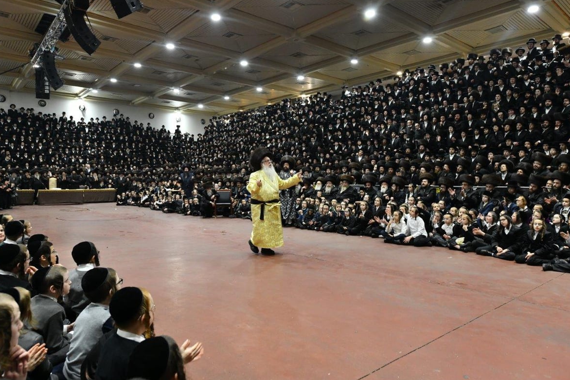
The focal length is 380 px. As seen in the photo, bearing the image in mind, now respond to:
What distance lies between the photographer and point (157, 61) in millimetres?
18554

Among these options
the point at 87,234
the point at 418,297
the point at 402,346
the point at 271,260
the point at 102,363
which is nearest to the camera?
the point at 102,363

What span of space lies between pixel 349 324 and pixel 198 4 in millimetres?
11775

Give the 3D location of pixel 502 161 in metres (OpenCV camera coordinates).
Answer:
(4.87, -0.63, 8.54)

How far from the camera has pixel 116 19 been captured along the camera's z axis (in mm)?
13663

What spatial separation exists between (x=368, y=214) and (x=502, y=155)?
358cm

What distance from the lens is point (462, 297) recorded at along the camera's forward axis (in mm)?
4104

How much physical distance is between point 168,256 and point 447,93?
10.4 m

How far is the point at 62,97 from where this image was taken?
81.7 ft

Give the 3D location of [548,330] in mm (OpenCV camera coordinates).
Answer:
(2230, 1186, 3234)

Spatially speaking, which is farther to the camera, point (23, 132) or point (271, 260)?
point (23, 132)

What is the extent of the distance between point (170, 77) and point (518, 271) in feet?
67.7

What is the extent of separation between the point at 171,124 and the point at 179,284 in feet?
91.2

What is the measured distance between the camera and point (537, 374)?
8.18 ft

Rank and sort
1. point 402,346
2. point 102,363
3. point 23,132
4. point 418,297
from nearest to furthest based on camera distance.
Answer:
point 102,363
point 402,346
point 418,297
point 23,132

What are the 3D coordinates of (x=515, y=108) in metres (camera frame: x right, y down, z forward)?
(6.21, -2.19, 10.26)

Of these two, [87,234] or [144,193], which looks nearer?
[87,234]

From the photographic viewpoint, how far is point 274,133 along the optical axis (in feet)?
65.4

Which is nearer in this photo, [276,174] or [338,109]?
[276,174]

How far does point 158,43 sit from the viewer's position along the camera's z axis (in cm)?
1561

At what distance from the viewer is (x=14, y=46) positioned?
1647cm

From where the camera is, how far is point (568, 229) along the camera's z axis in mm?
5926

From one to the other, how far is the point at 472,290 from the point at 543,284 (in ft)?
3.40
